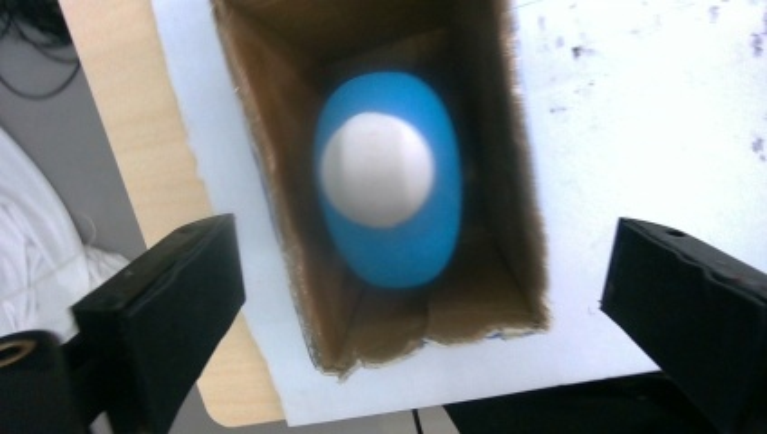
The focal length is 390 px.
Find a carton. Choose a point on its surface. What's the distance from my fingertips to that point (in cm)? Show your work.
Where the fingertips would meet: pixel (417, 243), depth ≈ 11.4 cm
Carton: pixel (303, 44), depth ≈ 21.8 cm
Forward = object depth - fingertip depth = 21.8 - 11.4 = 10.4 cm
Right of the fingertips ≈ -5.5 cm
Down from the fingertips ≈ -10.4 cm
Distance = √(forward² + right² + down²) = √(10.4² + (-5.5)² + (-10.4)²) = 15.7 cm
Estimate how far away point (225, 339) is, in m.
0.35
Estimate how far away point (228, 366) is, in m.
0.35
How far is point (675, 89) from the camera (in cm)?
27.3
